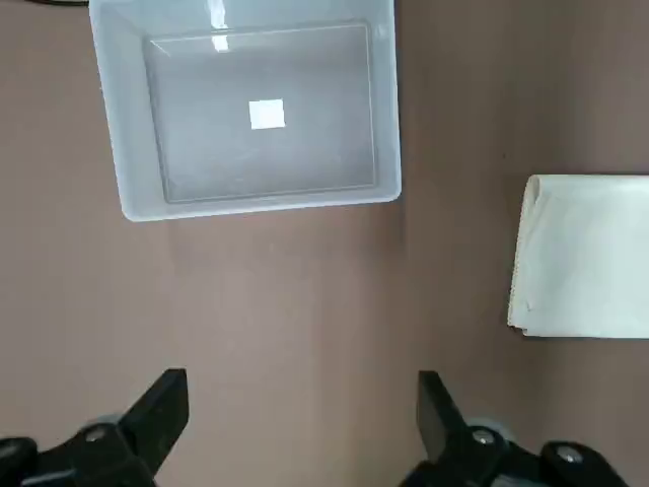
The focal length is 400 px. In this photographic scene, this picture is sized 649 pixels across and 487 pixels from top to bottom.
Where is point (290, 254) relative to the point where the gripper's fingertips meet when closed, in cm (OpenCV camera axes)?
(-4.3, -4.4, 40.6)

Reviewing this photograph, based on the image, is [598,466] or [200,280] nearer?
[598,466]

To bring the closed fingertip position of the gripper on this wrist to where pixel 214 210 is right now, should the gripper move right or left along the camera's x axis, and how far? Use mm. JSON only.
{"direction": "left", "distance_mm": 123}

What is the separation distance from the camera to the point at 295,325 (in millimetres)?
578

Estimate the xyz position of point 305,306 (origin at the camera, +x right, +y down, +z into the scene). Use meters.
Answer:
(-0.030, 0.084, 0.574)

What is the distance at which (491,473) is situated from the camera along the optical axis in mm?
83

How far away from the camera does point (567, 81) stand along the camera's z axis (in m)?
0.53

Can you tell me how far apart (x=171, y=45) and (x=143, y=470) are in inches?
22.12

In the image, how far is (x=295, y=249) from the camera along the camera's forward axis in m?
0.56

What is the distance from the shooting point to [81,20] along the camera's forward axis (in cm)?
50.7

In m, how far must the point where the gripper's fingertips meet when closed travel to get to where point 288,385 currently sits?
0.47

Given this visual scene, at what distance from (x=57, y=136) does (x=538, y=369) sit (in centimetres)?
77.1

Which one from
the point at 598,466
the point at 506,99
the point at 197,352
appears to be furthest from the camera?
the point at 197,352

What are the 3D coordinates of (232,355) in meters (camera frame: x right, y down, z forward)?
(-0.139, 0.158, 0.583)

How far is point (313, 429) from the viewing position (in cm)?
60.4

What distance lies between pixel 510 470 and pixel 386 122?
0.44m

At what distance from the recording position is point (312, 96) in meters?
0.53

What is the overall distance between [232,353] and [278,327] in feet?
0.26

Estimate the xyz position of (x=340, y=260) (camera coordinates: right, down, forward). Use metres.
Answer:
(0.020, 0.016, 0.564)

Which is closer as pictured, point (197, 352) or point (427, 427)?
point (427, 427)

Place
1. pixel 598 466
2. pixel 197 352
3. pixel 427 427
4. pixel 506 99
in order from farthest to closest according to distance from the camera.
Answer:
pixel 197 352
pixel 506 99
pixel 427 427
pixel 598 466

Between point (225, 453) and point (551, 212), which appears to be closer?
point (551, 212)

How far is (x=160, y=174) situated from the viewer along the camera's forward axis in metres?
0.54

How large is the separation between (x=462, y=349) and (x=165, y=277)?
450 mm

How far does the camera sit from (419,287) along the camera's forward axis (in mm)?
572

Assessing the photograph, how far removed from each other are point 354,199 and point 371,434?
1.229 ft

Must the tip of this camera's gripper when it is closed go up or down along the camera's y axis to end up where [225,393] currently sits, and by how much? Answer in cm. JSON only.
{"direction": "down", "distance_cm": 16.7}
